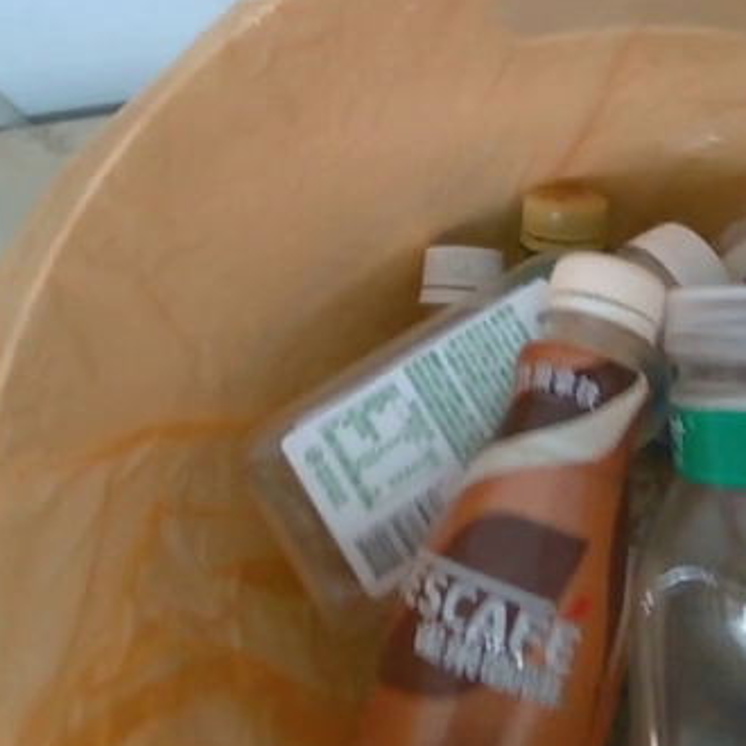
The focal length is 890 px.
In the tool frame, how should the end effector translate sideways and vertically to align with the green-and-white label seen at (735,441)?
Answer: right: 7.9 centimetres and down: 6.9 centimetres
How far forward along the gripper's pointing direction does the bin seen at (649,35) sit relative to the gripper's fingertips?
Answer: about 18.8 centimetres
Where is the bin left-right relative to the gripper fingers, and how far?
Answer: right: 6.7 centimetres
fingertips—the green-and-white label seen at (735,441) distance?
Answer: about 14.9 centimetres
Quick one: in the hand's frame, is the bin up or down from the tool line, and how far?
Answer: up: 1.1 centimetres
